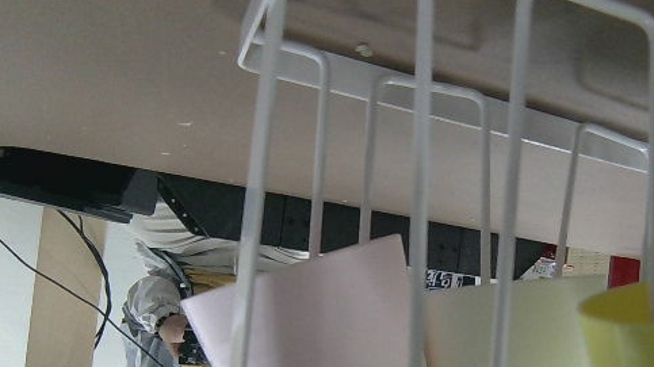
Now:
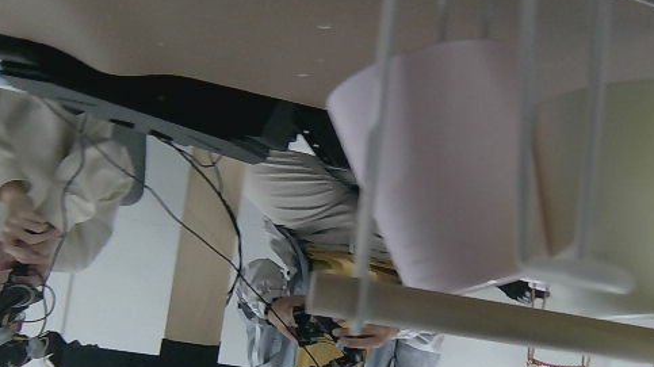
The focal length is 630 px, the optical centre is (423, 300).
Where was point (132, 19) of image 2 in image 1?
out of view
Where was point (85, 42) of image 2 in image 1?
out of view
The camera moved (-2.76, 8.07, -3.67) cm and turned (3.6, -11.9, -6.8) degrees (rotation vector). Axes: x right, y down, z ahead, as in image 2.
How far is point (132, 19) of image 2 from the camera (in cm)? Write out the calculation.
Match in image 1: out of view, so can't triangulate
Depth by eye ≈ 46.8 cm
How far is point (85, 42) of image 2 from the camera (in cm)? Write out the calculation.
Match in image 1: out of view, so can't triangulate
Depth by eye ≈ 53.9 cm
